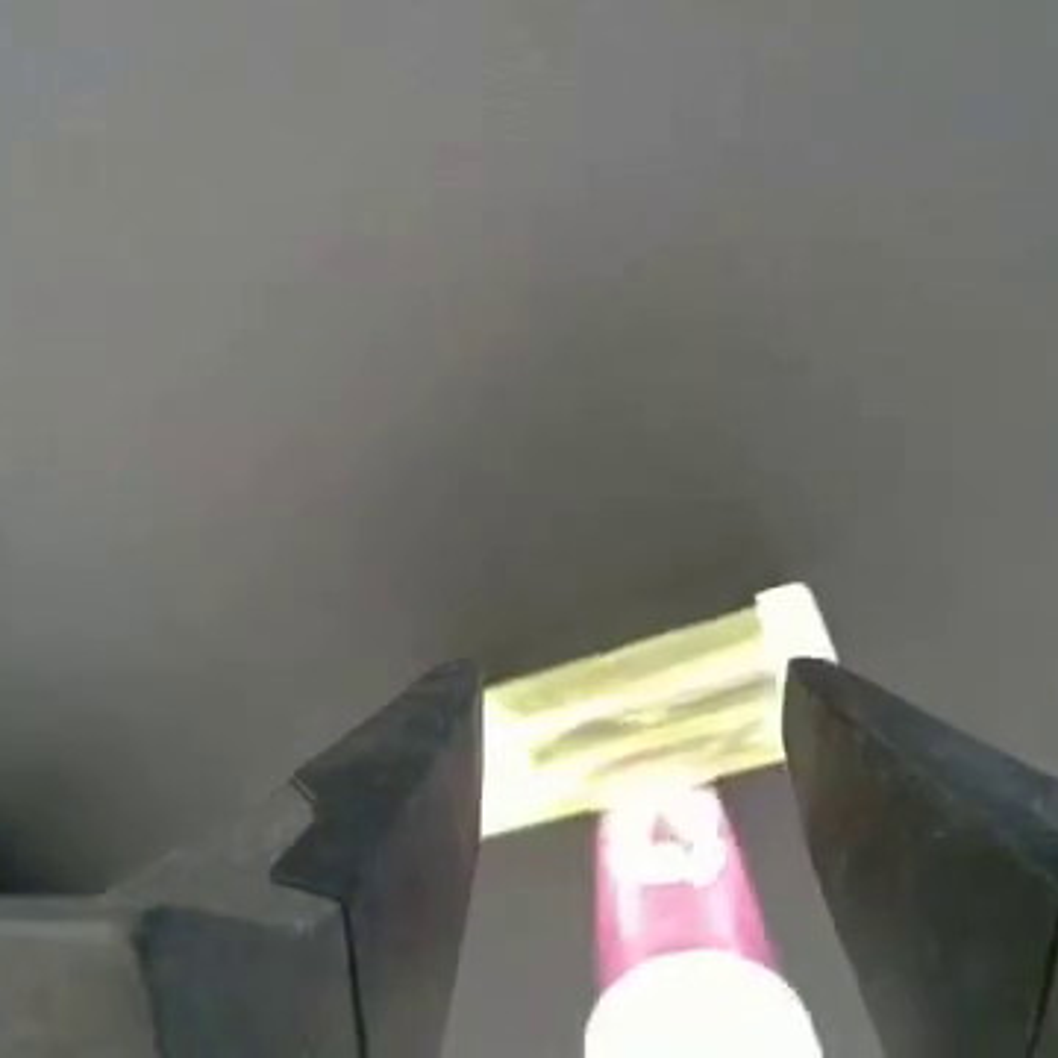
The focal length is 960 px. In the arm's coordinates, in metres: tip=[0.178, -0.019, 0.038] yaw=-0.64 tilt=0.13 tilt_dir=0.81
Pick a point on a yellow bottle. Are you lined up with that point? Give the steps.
Yellow bottle: at (653, 700)
Going straight down, the gripper lands at: (592, 583)
Gap right in the image ≈ 0.008 m
Gap up in the image ≈ -0.012 m
Image right, in the arm's axes = (cos(yaw), sin(yaw)) = (cos(-0.64), sin(-0.64)) = (0.802, -0.597)
Image up, in the arm's axes = (-sin(yaw), cos(yaw)) = (0.597, 0.802)
Move = gap right * image right + gap up * image up = 0.008 * (0.802, -0.597) + (-0.012) * (0.597, 0.802) = (-0.001, -0.014) m
New position = tip + move = (0.178, -0.019) + (-0.001, -0.014) = (0.177, -0.033) m
Distance to move = sqrt((-0.001)^2 + (-0.014)^2) = 0.014 m
Lined up (within 0.02 m)? 0.014 < 0.02, so yes
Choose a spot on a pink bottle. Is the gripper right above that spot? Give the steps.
Pink bottle: at (662, 880)
Going straight down, the gripper lands at: (592, 583)
Gap right in the image ≈ 0.006 m
Gap up in the image ≈ -0.029 m
Image right, in the arm's axes = (cos(yaw), sin(yaw)) = (cos(-0.64), sin(-0.64)) = (0.802, -0.597)
Image up, in the arm's axes = (-sin(yaw), cos(yaw)) = (0.597, 0.802)
Move = gap right * image right + gap up * image up = 0.006 * (0.802, -0.597) + (-0.029) * (0.597, 0.802) = (-0.013, -0.027) m
New position = tip + move = (0.178, -0.019) + (-0.013, -0.027) = (0.165, -0.046) m
Distance to move = sqrt((-0.013)^2 + (-0.027)^2) = 0.030 m
Lined up (within 0.02 m)? 0.030 >= 0.02, so no
